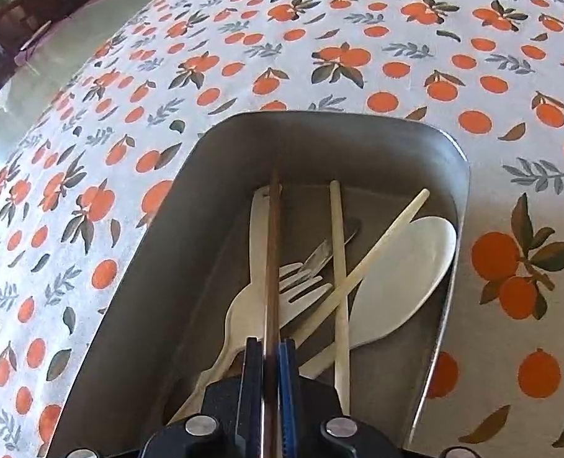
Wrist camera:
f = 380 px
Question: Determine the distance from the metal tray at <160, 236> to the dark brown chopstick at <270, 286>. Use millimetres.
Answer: 55

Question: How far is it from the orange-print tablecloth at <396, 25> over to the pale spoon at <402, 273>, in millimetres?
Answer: 239

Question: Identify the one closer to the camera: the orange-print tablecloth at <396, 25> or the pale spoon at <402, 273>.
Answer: pale spoon

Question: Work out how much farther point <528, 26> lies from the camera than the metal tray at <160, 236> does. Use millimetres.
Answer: 86

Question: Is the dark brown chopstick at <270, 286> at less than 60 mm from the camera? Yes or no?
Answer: no

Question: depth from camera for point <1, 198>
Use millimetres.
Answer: 335

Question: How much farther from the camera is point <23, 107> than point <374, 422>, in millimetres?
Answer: 333

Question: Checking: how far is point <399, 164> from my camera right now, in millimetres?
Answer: 168

